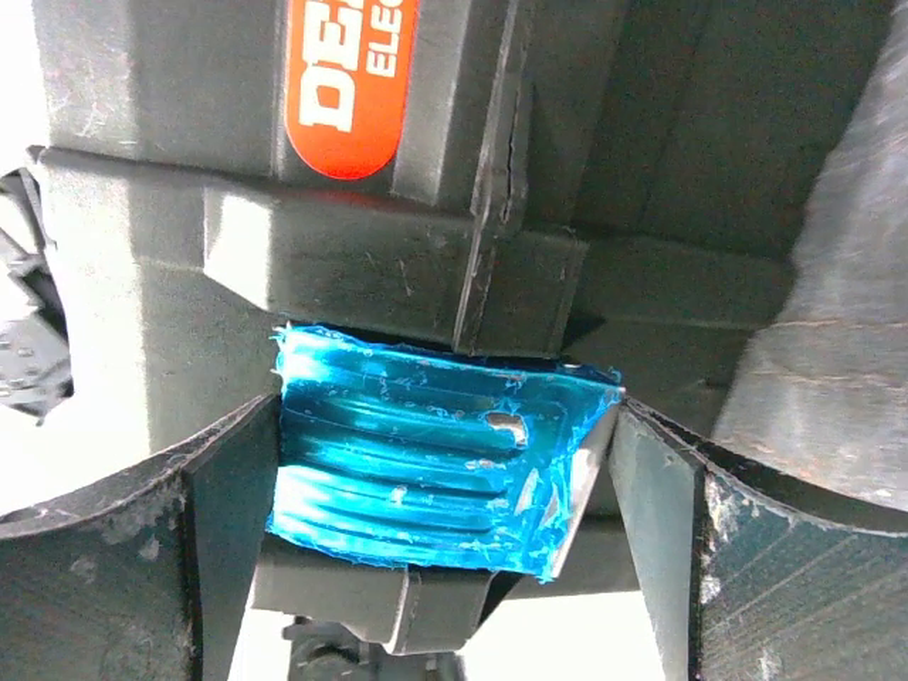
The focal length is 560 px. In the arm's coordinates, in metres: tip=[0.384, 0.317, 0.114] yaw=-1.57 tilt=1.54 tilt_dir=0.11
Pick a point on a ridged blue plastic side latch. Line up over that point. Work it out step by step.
Ridged blue plastic side latch: at (423, 457)
Going straight down, the gripper lands at: (443, 408)
Offset right in the image ≈ -0.002 m
Offset up in the image ≈ -0.014 m
Image right, in the arm's axes = (cos(yaw), sin(yaw)) = (cos(-1.57), sin(-1.57)) = (0.001, -1.000)
Image up, in the arm's axes = (-sin(yaw), cos(yaw)) = (1.000, 0.001)
Move = offset right * image right + offset up * image up = -0.002 * (0.001, -1.000) + (-0.014) * (1.000, 0.001) = (-0.014, 0.002) m
Goal = tip + move = (0.384, 0.317) + (-0.014, 0.002) = (0.370, 0.319) m
Length of the move = sqrt((-0.014)^2 + 0.002^2) = 0.014 m
Lined up before moving (within 0.02 m)? 0.014 < 0.02, so yes
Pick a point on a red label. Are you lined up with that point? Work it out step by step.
Red label: at (351, 46)
Going straight down, the gripper lands at: (443, 408)
Offset right in the image ≈ 0.061 m (measured in the arm's xy plane; from this camera angle, the point appears left of the landing spot)
Offset up in the image ≈ 0.053 m
Image right, in the arm's axes = (cos(yaw), sin(yaw)) = (cos(-1.57), sin(-1.57)) = (0.001, -1.000)
Image up, in the arm's axes = (-sin(yaw), cos(yaw)) = (1.000, 0.001)
Move = offset right * image right + offset up * image up = 0.061 * (0.001, -1.000) + 0.053 * (1.000, 0.001) = (0.053, -0.061) m
Goal = tip + move = (0.384, 0.317) + (0.053, -0.061) = (0.437, 0.256) m
Length of the move = sqrt(0.053^2 + (-0.061)^2) = 0.081 m
Lined up (within 0.02 m)? 0.081 >= 0.02, so no
